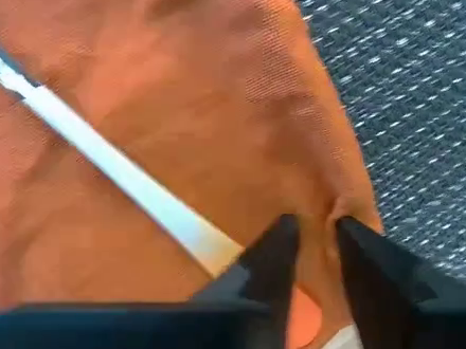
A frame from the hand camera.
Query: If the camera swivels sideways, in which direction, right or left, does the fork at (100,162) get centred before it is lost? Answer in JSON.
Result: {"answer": "left"}
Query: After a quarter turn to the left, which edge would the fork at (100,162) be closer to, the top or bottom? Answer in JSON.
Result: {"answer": "bottom"}
